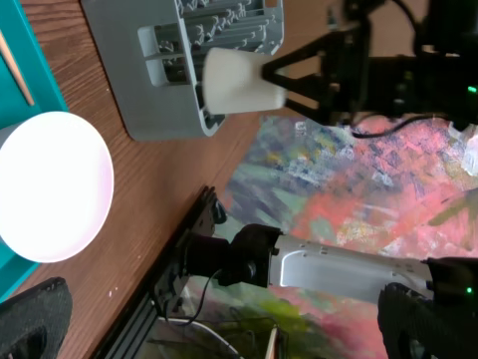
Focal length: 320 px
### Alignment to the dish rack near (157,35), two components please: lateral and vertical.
left: 0.068 m, up: 0.060 m

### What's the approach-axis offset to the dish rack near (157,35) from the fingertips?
0.283 m

